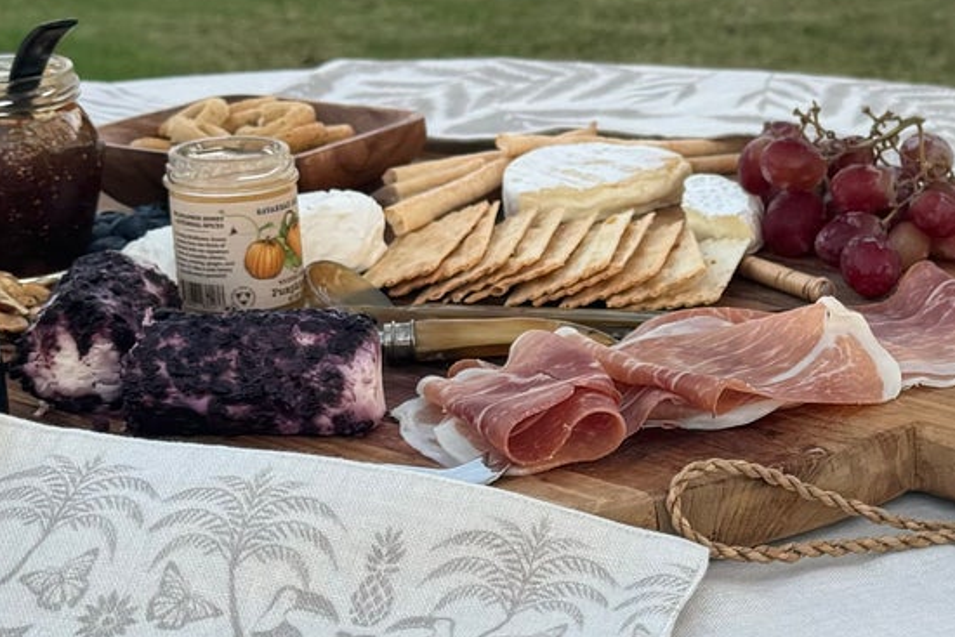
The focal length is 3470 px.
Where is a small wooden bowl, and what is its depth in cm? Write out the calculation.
Position in the image: (311, 165)
Edge pixels: (106, 160), (424, 143)
Size in pixels = sqrt((424 - 106)^2 + (160 - 143)^2) = 318 px
Physical size ≈ 14.8 cm
Distance from the camera = focal length * physical size / size in pixels = 3470 * 14.8 / 318 = 161.5 cm
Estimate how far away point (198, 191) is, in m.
1.358
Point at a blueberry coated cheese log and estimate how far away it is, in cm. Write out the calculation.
Position in the image: (254, 375)
Edge pixels: (124, 380), (382, 370)
Size in pixels = sqrt((382 - 124)^2 + (380 - 370)^2) = 258 px
Physical size ≈ 9.6 cm
Distance from the camera = focal length * physical size / size in pixels = 3470 * 9.6 / 258 = 129.1 cm
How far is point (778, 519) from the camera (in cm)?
124.6
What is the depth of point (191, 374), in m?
1.289
